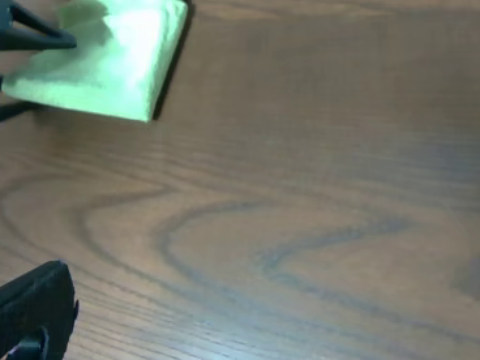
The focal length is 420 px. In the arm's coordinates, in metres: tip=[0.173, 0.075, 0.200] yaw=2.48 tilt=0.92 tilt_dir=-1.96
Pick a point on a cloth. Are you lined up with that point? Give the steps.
Cloth: at (101, 78)
Spot straight below the gripper: (379, 323)
Error right in the image ≈ -0.239 m
Error up in the image ≈ 0.216 m
Image right, in the arm's axes = (cos(yaw), sin(yaw)) = (cos(2.48), sin(2.48)) = (-0.789, 0.614)
Image up, in the arm's axes = (-sin(yaw), cos(yaw)) = (-0.614, -0.789)
Move = error right × image right + error up × image up = -0.239 × (-0.789, 0.614) + 0.216 × (-0.614, -0.789) = (0.056, -0.317) m
New position = tip + move = (0.173, 0.075) + (0.056, -0.317) = (0.229, -0.242) m
Distance to move = √(0.056² + (-0.317)²) = 0.322 m
Lined up (within 0.02 m)? 0.322 ≥ 0.02, so no
